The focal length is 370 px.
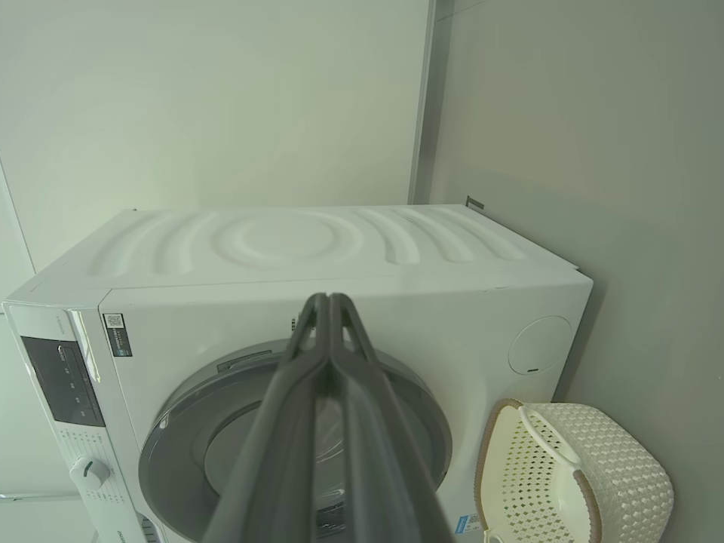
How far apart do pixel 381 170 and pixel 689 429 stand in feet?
2.889

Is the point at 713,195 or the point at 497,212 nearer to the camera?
the point at 713,195

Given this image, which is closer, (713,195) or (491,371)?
(713,195)

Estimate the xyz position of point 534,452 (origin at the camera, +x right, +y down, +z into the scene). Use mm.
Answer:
(284, 298, 614)

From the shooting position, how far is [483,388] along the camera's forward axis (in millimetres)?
592

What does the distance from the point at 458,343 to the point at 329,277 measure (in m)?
0.214

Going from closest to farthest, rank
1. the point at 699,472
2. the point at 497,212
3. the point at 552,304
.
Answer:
the point at 699,472 < the point at 552,304 < the point at 497,212

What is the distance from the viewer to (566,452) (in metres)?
0.531

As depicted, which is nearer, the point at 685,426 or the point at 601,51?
the point at 685,426

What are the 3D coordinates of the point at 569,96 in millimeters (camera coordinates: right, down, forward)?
(341, -289, 661)

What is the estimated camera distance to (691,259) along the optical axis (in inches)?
18.24

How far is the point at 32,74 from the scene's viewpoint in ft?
2.662

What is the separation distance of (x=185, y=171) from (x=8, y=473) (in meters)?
1.318

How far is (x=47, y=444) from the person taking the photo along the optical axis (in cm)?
111.0

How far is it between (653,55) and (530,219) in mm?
296

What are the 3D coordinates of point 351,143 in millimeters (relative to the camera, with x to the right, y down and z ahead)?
(-34, -358, 1061)

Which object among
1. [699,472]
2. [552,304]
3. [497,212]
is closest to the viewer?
[699,472]

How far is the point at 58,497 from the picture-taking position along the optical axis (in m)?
1.168

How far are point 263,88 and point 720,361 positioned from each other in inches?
40.09

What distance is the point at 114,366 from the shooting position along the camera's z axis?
0.458 metres

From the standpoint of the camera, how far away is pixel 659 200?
505mm

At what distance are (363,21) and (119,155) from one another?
72.0 cm

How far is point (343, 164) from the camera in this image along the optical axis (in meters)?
1.076
